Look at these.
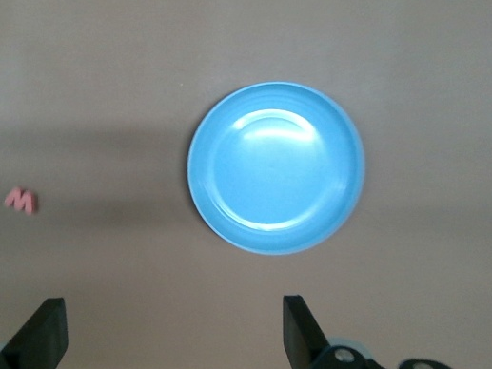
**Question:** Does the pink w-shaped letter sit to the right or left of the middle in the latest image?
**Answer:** Left.

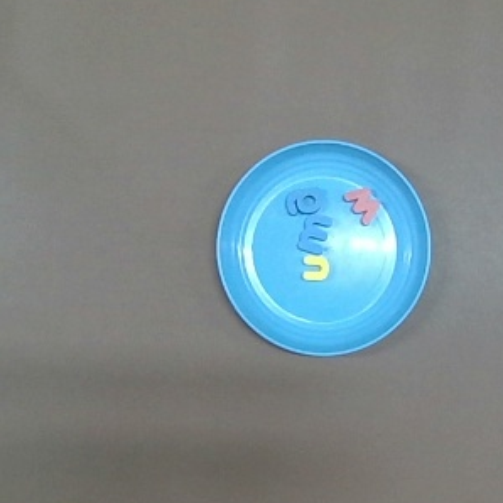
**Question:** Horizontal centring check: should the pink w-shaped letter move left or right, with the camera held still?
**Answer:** Left.

